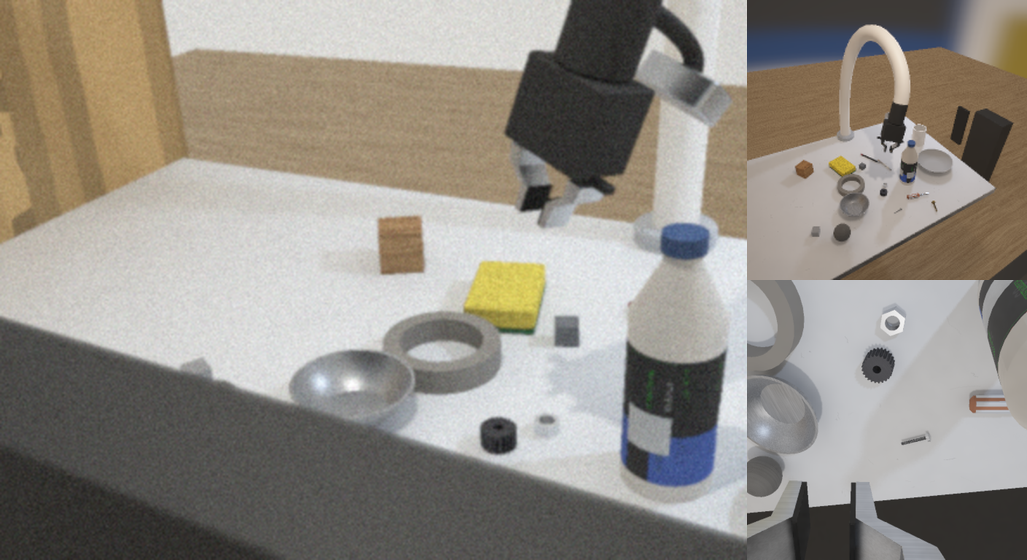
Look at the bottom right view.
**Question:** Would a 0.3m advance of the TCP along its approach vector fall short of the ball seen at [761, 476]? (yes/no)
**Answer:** no

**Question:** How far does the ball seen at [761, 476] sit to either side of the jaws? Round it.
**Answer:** 0.11m to the left

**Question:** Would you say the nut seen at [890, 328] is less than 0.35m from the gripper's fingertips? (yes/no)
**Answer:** yes

